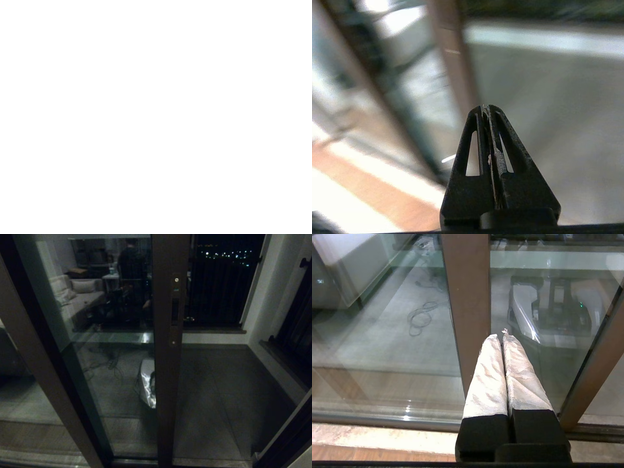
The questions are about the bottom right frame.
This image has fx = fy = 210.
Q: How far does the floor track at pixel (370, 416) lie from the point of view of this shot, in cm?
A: ~105.6cm
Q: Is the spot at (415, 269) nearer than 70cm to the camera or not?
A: yes
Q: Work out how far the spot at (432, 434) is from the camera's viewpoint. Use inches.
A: ~40.3in
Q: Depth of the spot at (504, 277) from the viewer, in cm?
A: ~47.8cm
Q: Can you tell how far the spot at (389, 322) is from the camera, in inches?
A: ~24.6in
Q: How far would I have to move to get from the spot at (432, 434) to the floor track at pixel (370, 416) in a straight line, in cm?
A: ~31.7cm
